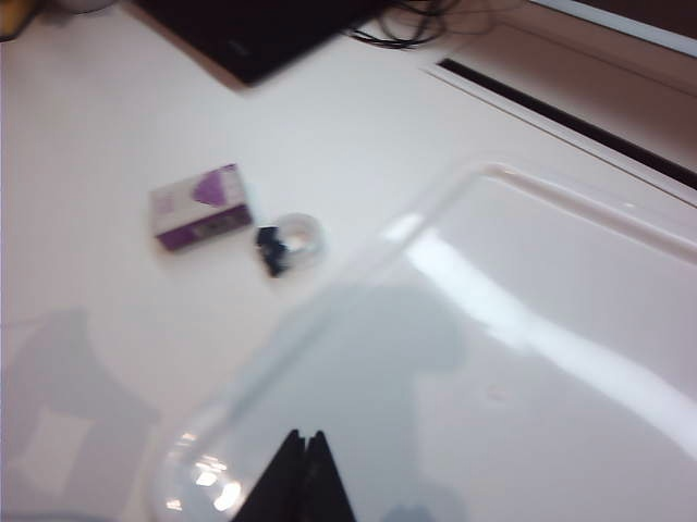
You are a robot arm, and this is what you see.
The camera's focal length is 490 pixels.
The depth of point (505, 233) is 35.8 cm.
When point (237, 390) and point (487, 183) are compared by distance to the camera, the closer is point (237, 390).
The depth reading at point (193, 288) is 37.8 cm.
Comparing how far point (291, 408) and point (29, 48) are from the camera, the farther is point (29, 48).
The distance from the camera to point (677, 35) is 45.4 cm.
